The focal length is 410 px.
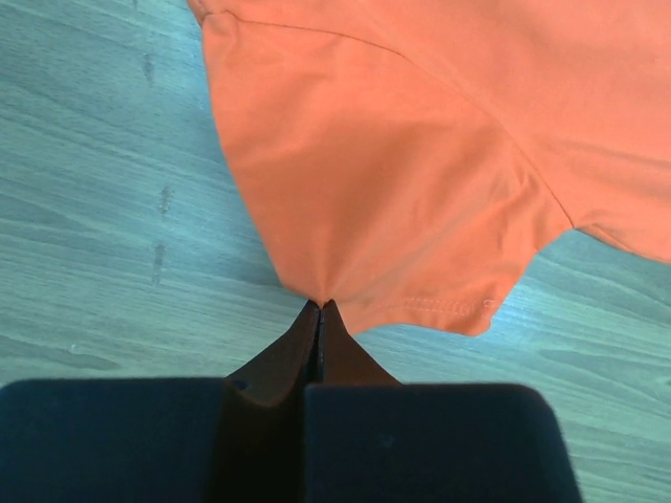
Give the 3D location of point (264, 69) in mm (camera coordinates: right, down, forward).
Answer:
(-34, -86, 189)

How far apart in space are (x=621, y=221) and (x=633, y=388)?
0.396 feet

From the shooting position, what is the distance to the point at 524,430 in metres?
0.031

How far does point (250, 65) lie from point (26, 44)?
0.096m

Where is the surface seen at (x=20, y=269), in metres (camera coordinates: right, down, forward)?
(-0.162, 0.007, 0.206)

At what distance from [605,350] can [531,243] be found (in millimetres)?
96

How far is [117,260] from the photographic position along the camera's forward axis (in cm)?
20.9

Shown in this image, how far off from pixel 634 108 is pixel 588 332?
12.9 cm

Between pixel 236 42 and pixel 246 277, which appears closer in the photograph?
pixel 236 42

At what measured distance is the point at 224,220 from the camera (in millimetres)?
208

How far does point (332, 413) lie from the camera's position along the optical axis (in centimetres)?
3.2

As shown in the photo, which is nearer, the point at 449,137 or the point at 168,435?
the point at 168,435

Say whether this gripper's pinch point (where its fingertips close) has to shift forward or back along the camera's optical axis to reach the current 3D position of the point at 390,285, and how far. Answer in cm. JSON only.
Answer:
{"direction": "forward", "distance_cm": 7.5}

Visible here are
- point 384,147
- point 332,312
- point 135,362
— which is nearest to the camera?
point 332,312

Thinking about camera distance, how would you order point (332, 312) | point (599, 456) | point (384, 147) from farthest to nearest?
point (599, 456), point (384, 147), point (332, 312)

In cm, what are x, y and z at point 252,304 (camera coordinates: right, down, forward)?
(-4.7, 2.6, 22.3)

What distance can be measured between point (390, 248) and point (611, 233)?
0.410ft

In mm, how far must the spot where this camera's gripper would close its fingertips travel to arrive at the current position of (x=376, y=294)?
81

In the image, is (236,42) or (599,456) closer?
(236,42)

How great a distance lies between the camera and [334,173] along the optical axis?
0.205m

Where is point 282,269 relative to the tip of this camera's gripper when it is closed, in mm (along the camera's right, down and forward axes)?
(-23, -12, 64)

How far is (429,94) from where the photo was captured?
19.8 cm

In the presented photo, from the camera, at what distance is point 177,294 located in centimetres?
21.8

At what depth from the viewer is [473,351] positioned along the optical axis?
0.806 feet

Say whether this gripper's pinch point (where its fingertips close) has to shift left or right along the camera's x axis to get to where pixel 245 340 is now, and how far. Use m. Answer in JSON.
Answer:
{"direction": "left", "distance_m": 0.045}

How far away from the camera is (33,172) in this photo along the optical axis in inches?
7.58

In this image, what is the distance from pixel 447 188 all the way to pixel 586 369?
156mm
